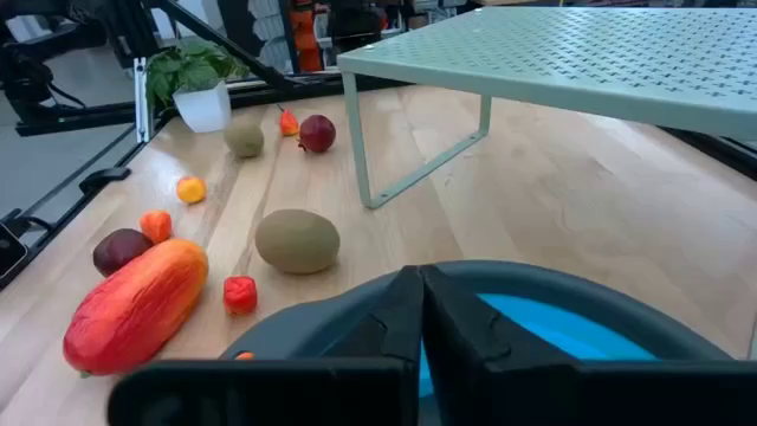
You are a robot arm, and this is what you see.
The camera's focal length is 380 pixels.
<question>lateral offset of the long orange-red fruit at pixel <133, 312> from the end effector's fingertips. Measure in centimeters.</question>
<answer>17.3 to the left</answer>
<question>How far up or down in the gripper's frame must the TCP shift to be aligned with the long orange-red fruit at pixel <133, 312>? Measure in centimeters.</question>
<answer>9.2 down</answer>
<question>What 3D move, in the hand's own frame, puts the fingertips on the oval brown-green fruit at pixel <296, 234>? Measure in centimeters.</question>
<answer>7.9 to the left, 6.7 down and 18.7 forward</answer>
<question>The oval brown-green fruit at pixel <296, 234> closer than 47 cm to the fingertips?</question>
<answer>yes</answer>
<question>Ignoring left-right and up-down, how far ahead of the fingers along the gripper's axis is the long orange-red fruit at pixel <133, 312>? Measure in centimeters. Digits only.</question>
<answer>11.4</answer>
